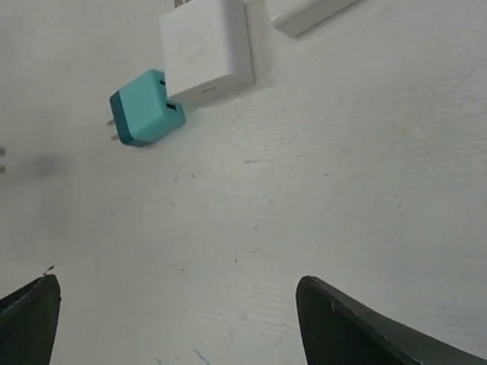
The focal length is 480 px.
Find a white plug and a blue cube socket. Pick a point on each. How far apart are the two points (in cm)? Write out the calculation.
White plug: at (205, 42), depth ≈ 29.1 cm
Blue cube socket: at (146, 117), depth ≈ 32.9 cm
Gap in the image plane ≈ 5.4 cm
Depth gap = 32.9 - 29.1 = 3.8 cm
Straight-line distance = √(gap in the image plane² + depth gap²) = √(5.4² + 3.8²) = 6.6 cm
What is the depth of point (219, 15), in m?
0.28
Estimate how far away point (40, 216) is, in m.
0.45
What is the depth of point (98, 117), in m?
0.40
